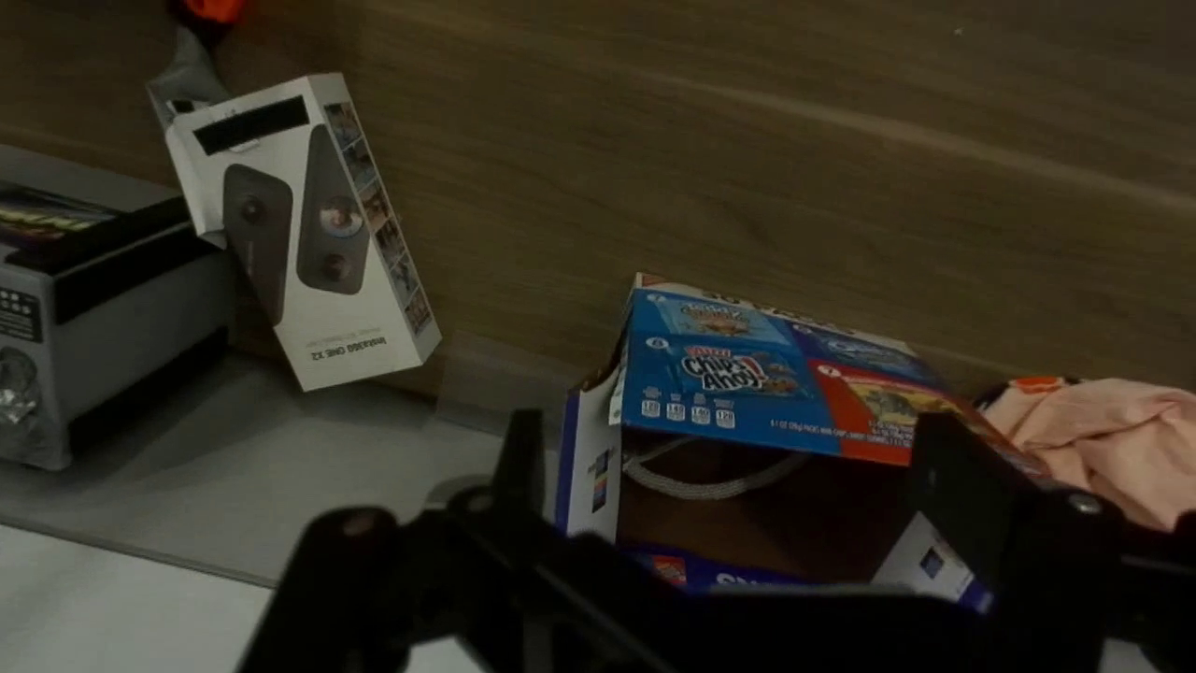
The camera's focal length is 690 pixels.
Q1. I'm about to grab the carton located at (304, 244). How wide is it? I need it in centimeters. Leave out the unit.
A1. 12.8

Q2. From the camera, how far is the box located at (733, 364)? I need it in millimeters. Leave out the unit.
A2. 443

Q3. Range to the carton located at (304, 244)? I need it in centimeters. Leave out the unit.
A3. 54.3

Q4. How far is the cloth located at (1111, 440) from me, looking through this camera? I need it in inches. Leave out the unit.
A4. 23.5

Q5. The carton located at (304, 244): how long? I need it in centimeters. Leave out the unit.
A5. 23.5

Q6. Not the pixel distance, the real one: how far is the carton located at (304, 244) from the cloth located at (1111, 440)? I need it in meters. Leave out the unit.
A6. 0.701

